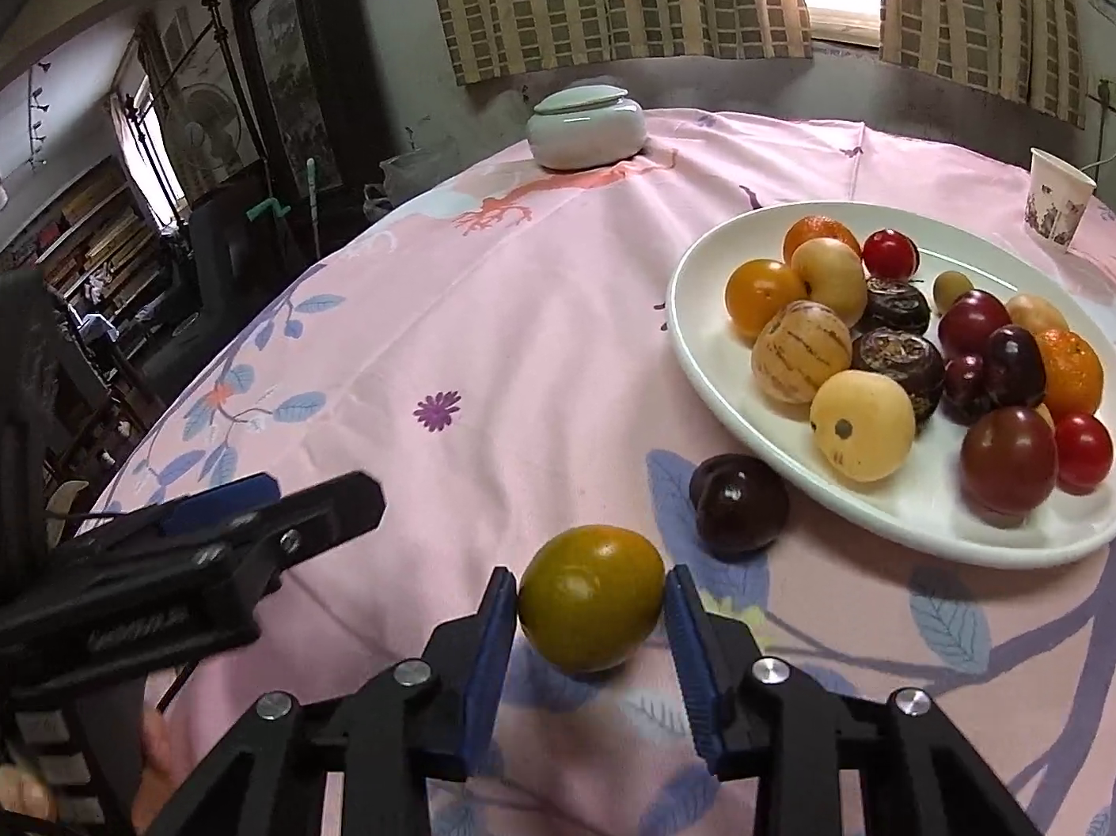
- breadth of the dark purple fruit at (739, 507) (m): 0.03
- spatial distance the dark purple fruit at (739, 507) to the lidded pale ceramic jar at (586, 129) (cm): 47
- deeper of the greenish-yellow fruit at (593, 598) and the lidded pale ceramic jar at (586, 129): lidded pale ceramic jar
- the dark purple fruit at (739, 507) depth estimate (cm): 14
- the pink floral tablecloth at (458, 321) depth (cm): 28
